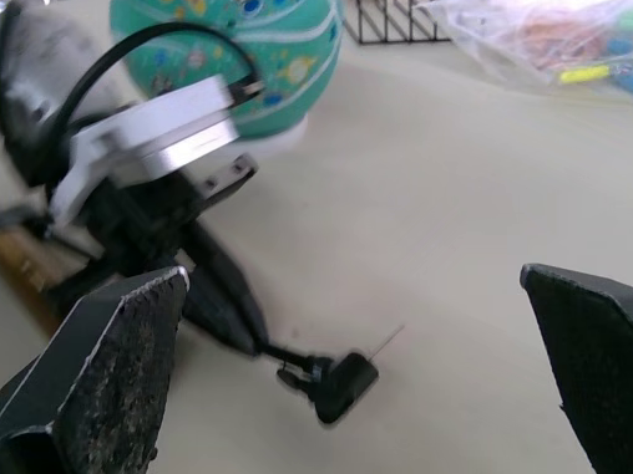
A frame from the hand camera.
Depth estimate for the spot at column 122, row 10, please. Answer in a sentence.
From the viewpoint of this photo, the spot at column 122, row 10 is 14.3 inches away.
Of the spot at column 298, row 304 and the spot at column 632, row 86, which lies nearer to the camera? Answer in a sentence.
Of the two, the spot at column 298, row 304 and the spot at column 632, row 86, the one nearest the camera is the spot at column 298, row 304.
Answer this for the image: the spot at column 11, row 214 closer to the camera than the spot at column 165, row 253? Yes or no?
No.
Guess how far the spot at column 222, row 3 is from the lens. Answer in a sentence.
Measured from the camera, the spot at column 222, row 3 is 13.9 inches away.
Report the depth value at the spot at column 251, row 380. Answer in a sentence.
Relative to the camera, the spot at column 251, row 380 sits at a depth of 8.9 inches.
